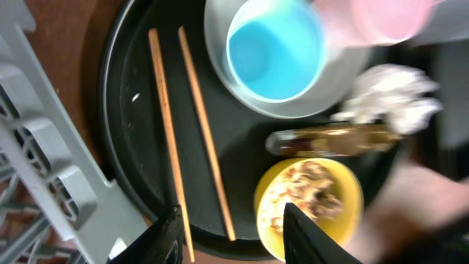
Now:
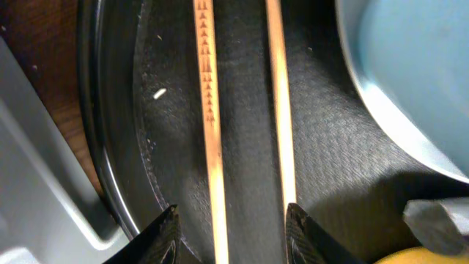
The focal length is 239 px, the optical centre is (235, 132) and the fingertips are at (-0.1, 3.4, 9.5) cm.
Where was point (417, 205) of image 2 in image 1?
[269, 138]
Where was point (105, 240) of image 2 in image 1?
[110, 182]
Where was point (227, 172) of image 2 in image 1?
[178, 148]
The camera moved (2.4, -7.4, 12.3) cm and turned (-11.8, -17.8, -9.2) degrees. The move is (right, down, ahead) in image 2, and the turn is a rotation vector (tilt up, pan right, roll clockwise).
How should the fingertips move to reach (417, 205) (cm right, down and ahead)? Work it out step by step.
Same point in image 1: (269, 138)
Lens distortion: small
With the camera's turn undone = (269, 138) rotated by (11.8, 17.8, 9.2) degrees = (355, 99)
Disparity in y = 99 − 205 = -106 px
Pixels from centre = 99 − 132 = -33 px
Depth = (focal length × move down − pixels from centre × move ahead) ÷ disparity = (239 × (-7.4) − (-33) × 12.3) ÷ (-106) = (-1768.6 − (-405.9)) ÷ (-106) = -1362.7 ÷ (-106) = 12.9 cm
Right of the camera ≈ 10.0 cm
Down from the camera ≈ 4.0 cm
From the fingertips = (right, down, depth) − fingertips = (10.0, 4.0, 12.9) − (-0.1, 3.4, 9.5) = (10.1, 0.6, 3.4) cm
Would closing now pinch that exact spot? no
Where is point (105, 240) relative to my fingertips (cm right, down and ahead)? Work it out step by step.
Same point in image 1: (110, 182)
Lens distortion: small
With the camera's turn undone = (110, 182) rotated by (11.8, 17.8, 9.2) degrees = (193, 117)
Disparity in y = 117 − 240 = -123 px
Pixels from centre = 117 − 132 = -15 px
Depth = (focal length × move down − pixels from centre × move ahead) ÷ disparity = (239 × (-7.4) − (-15) × 12.3) ÷ (-123) = (-1768.6 − (-184.5)) ÷ (-123) = -1584.1 ÷ (-123) = 12.9 cm
Right of the camera = (x − centre x) × depth ÷ focal length = (105 − 235) × 12.9 ÷ 239 = -7.0 cm
Down from the camera = (y − centre y) × depth ÷ focal length = (240 − 132) × 12.9 ÷ 239 = 5.8 cm
From the fingertips = (right, down, depth) − fingertips = (-7.0, 5.8, 12.9) − (-0.1, 3.4, 9.5) = (-6.9, 2.4, 3.4) cm
Would closing now pinch that exact spot? no
